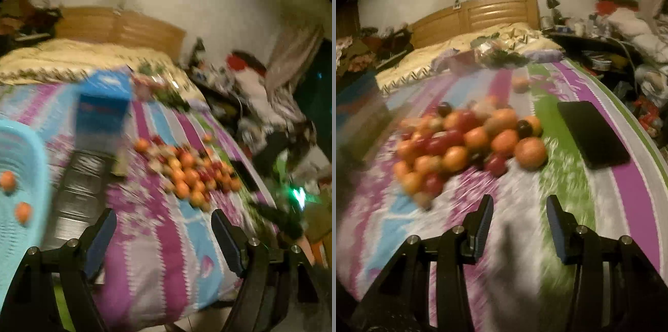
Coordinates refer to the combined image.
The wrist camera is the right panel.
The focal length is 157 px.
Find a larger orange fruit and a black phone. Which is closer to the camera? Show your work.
Larger orange fruit: pixel (531, 152), depth ≈ 18.8 cm
Black phone: pixel (592, 133), depth ≈ 22.3 cm
Comparison: 18.8 < 22.3
Closer to the camera: larger orange fruit
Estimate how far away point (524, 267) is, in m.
0.127
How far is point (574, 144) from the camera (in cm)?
22.0
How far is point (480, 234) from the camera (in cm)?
7.6
